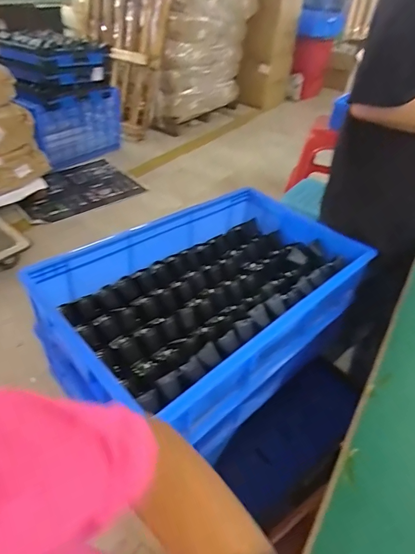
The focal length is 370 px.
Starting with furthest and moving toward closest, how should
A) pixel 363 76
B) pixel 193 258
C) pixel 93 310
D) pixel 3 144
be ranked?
1. pixel 3 144
2. pixel 193 258
3. pixel 93 310
4. pixel 363 76

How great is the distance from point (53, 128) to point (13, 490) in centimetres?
256.6

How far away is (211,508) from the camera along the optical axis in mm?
244

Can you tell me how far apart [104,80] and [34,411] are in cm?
260.9

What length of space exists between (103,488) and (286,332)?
1.676ft

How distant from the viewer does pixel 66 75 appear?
7.048 feet

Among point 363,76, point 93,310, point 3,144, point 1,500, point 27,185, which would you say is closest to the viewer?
point 1,500

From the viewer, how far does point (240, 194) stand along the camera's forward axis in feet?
3.244

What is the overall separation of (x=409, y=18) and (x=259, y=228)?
1.838 feet

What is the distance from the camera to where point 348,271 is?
759mm

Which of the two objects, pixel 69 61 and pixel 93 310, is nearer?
pixel 93 310

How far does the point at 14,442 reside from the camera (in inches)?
8.03

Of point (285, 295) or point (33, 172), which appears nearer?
point (285, 295)

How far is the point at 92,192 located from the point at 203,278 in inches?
63.74

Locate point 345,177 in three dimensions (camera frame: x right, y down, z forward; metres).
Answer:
(0.326, -0.236, 0.875)

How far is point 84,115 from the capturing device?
244.0 cm

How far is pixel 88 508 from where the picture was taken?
0.758 feet

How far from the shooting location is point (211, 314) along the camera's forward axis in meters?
0.760

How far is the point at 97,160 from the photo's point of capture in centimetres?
258.8

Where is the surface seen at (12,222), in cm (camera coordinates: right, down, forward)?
(-96.1, -26.9, 182.3)

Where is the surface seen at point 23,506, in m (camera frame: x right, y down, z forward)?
(-0.098, 0.123, 0.198)

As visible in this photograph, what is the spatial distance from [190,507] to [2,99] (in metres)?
2.111

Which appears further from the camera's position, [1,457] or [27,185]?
[27,185]
